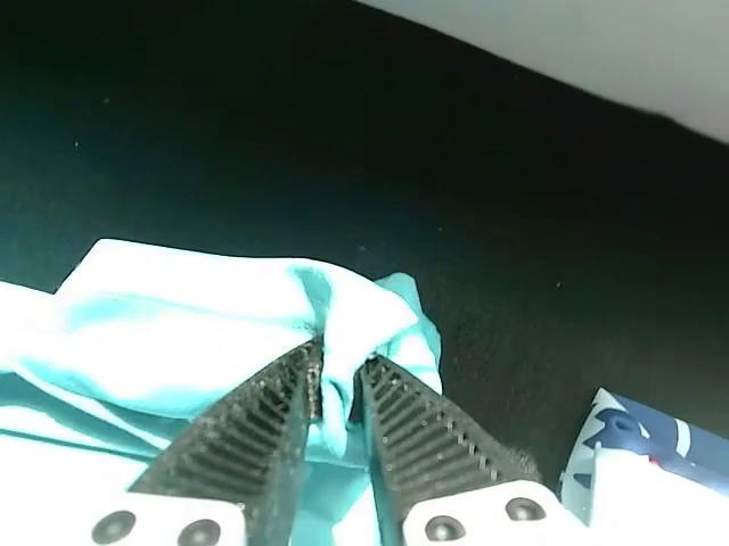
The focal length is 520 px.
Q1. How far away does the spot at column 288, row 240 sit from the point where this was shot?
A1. 22.8 centimetres

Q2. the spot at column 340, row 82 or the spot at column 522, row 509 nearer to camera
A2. The spot at column 522, row 509

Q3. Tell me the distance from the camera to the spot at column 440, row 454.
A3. 9.3 centimetres

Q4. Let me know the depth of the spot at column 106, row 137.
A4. 23.3 centimetres

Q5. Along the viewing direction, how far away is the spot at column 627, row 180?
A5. 25.7 centimetres

